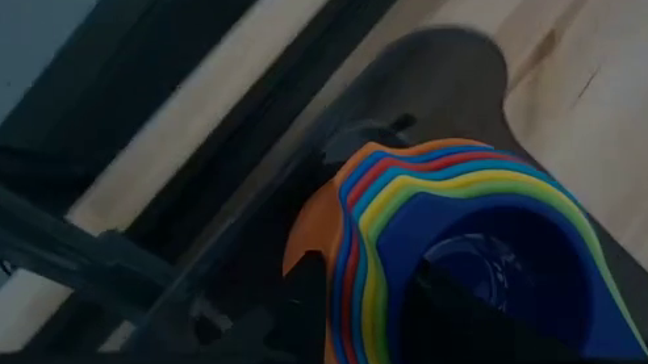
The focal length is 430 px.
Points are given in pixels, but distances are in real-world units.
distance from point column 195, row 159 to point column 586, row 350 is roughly 5 in
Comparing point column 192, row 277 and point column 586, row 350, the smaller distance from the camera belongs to point column 586, row 350.
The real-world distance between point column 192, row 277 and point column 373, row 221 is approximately 3 in.
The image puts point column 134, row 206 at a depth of 6 in.
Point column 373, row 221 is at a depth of 4 in.
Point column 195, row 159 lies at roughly 6 in from the camera.
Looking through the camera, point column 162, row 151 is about 6 in away.
